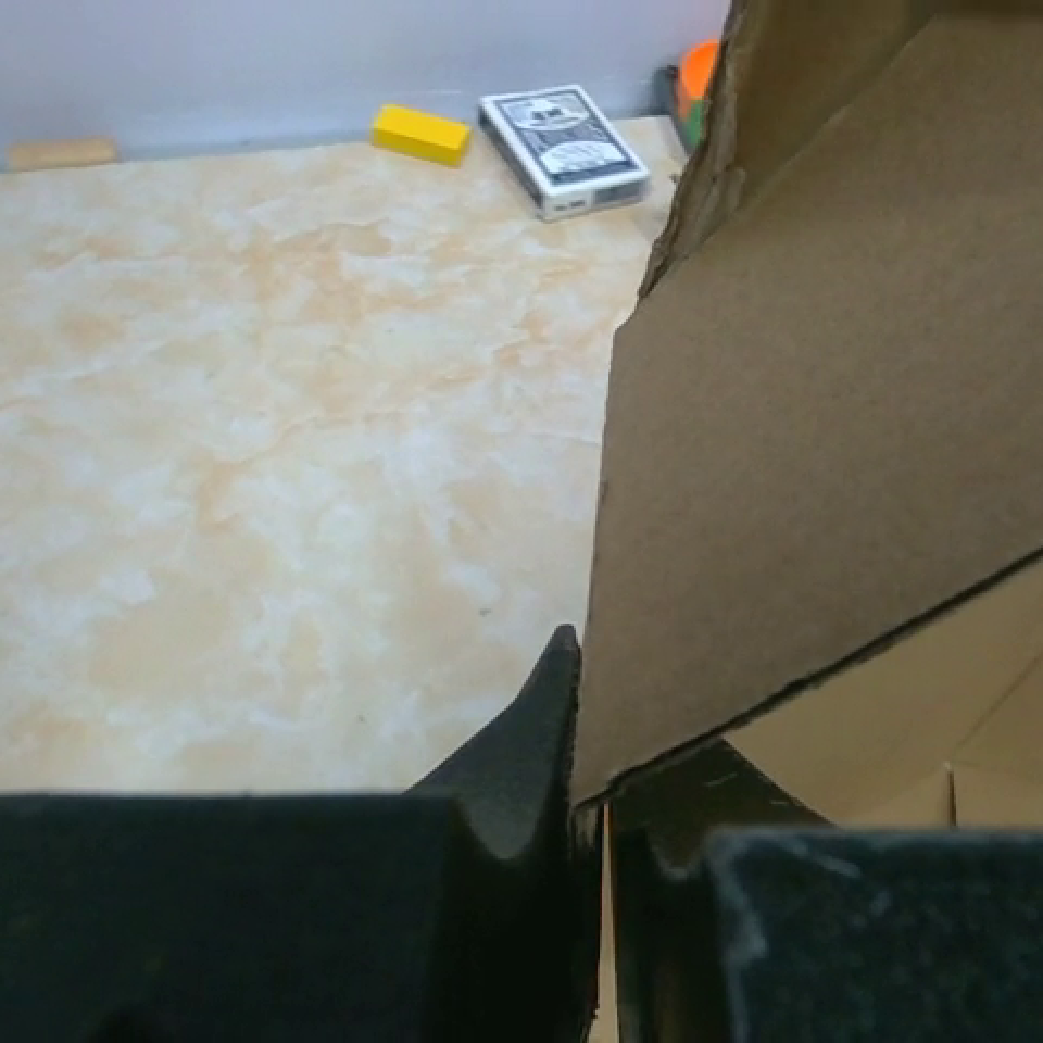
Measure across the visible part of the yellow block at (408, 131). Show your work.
Physical size: about 5.2 cm
Opposite edges: (373, 122), (464, 146)
Apparent size = sqrt((464 - 373)^2 + (146 - 122)^2) = 94 px
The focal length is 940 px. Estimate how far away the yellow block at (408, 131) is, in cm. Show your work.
Distance from the camera = focal length * physical size / apparent size = 940 * 5.2 / 94 = 52.0 cm
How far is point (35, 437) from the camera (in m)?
0.385
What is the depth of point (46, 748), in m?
0.318
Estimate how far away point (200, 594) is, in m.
0.359
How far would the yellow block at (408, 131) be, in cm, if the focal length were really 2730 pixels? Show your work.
Distance from the camera = focal length * physical size / apparent size = 2730 * 5.2 / 94 = 151.0 cm
